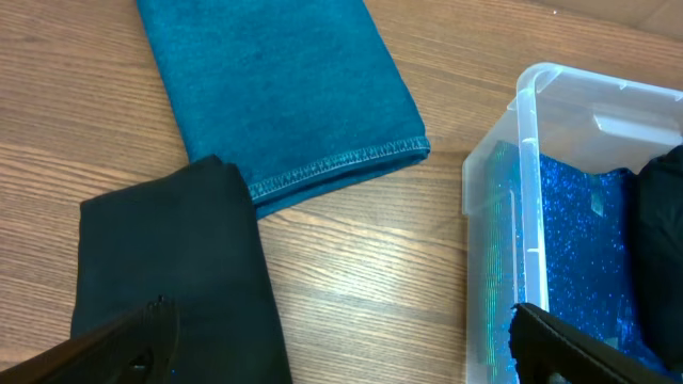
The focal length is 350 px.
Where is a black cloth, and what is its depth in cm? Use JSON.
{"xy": [169, 244], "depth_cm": 26.1}
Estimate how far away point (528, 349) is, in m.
0.086
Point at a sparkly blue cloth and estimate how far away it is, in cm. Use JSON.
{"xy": [584, 197], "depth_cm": 32.3}
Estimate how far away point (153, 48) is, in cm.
33.2
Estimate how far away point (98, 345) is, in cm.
6.6
